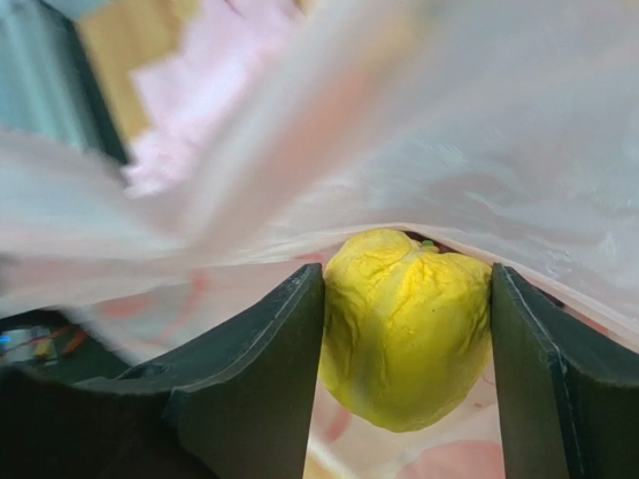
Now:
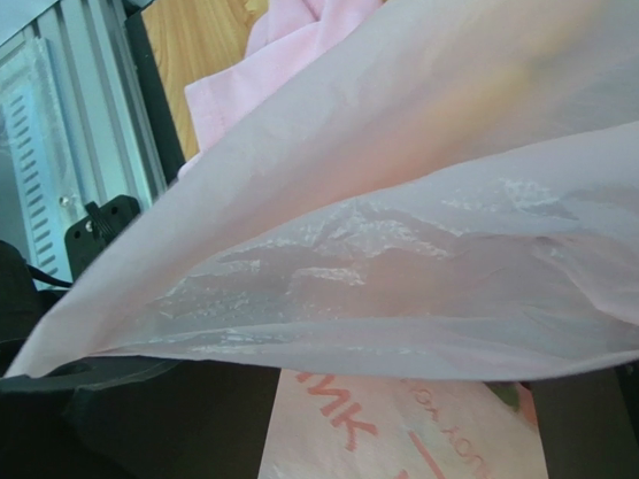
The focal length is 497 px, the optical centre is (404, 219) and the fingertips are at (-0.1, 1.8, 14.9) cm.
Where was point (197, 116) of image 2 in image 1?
[150, 99]
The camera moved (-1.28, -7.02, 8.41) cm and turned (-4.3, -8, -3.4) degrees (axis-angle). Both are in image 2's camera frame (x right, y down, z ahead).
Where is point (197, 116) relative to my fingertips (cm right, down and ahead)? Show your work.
Match in image 1: (150, 99)
Lens distortion: small
Corrected for the turn = (150, 99) rotated by (4.3, 8, 3.4) degrees = (236, 54)
Disparity in y = 54 - 116 = -62 px
Pixels from centre = 54 - 219 = -165 px
Depth = (focal length · move down - pixels from centre · move ahead) / disparity = (497 · (-7.02) - (-165) · 8.41) / (-62) = (-3488.94 - (-1387.65)) / (-62) = -2101.29 / (-62) = 33.9 cm
Right of the camera ≈ -14.3 cm
Down from the camera ≈ -7.1 cm
Offset = (right, down, depth) - fingertips = (-14.3, -7.1, 33.9) - (-0.1, 1.8, 14.9) = (-14.2, -8.9, 19.0) cm
If I closed now, would that point be between the fingertips? no
